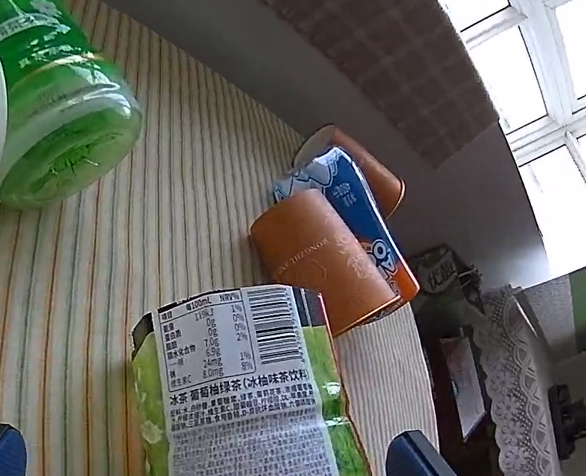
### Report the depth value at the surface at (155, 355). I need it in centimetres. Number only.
14.1

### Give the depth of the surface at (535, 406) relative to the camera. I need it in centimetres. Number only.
98.0

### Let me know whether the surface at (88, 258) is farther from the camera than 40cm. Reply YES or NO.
NO.

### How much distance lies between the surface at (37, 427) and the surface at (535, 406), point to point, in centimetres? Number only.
115.7

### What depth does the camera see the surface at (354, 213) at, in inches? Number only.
12.2

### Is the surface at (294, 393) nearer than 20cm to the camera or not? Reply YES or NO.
YES.

